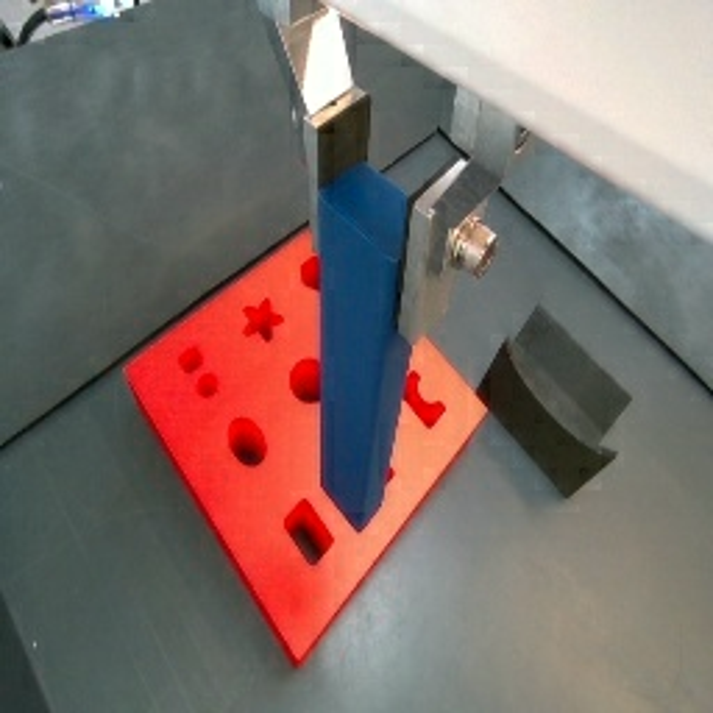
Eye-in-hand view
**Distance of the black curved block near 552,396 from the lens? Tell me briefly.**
Looks like 47.0 centimetres.

